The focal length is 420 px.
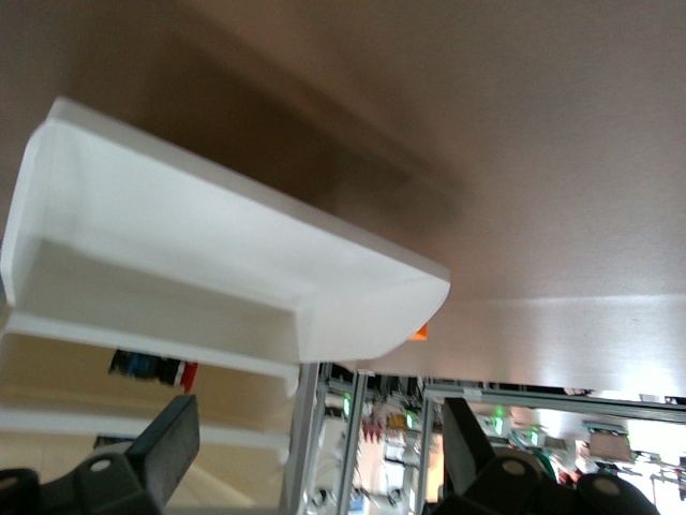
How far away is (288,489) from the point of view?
404mm

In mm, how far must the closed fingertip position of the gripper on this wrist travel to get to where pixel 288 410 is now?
288

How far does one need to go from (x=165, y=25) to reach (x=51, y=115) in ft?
0.314

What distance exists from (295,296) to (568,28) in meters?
0.321

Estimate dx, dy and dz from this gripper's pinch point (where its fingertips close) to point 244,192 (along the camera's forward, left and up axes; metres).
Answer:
(0.050, 0.042, 0.098)

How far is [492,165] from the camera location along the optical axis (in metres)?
0.304

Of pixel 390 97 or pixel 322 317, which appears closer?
pixel 390 97

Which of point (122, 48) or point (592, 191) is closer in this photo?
point (122, 48)

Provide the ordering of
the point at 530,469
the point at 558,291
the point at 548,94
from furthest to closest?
the point at 558,291
the point at 548,94
the point at 530,469

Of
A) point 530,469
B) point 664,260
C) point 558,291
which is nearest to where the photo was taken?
point 530,469

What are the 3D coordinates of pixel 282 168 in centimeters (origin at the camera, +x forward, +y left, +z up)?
(35.4, 5.4, 7.9)

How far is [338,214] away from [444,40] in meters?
0.218

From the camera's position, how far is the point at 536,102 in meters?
0.243

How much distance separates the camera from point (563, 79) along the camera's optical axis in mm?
225

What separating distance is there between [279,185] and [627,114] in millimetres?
265

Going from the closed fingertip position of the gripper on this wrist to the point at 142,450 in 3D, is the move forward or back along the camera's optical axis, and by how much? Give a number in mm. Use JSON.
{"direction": "back", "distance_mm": 49}

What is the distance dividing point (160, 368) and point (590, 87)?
1.352ft

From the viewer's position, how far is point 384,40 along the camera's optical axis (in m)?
0.221

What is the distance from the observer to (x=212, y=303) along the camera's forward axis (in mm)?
410

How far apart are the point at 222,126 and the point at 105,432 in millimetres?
252

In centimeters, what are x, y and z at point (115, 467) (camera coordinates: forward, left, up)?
(10.3, 5.8, -5.1)

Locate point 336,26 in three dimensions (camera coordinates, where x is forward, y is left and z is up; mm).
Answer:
(217, 5, 124)

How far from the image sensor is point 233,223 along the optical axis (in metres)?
0.268

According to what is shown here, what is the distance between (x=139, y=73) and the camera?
0.273m

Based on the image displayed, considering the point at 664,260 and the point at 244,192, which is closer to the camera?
the point at 244,192

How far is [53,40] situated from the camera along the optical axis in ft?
0.844

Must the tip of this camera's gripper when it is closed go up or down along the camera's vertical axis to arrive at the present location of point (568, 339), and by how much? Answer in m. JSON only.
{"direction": "down", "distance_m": 0.069}
